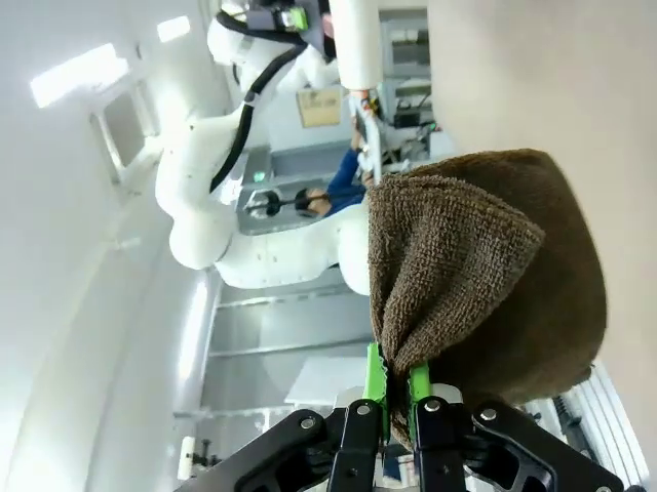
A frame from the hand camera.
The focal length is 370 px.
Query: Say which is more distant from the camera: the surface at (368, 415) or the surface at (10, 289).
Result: the surface at (10, 289)
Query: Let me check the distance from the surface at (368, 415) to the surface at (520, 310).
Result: 0.07 m
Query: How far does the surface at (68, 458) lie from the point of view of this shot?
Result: 1.43 m
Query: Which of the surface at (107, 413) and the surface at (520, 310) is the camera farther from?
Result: the surface at (107, 413)
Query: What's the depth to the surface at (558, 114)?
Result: 0.32 m
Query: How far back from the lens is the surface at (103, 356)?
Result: 1.99 m
